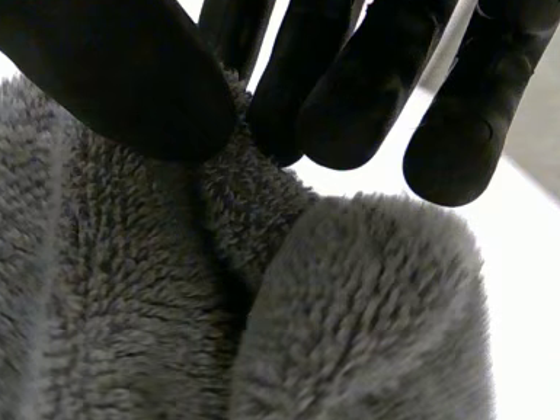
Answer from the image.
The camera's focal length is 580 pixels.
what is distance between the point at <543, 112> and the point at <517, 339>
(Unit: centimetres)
~43.6 cm
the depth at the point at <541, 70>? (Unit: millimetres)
~767 mm
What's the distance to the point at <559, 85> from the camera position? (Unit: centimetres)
~74.5 cm
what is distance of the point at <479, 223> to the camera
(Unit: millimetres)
~571 mm
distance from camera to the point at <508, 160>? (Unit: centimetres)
~79.1 cm
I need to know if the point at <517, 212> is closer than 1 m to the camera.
yes
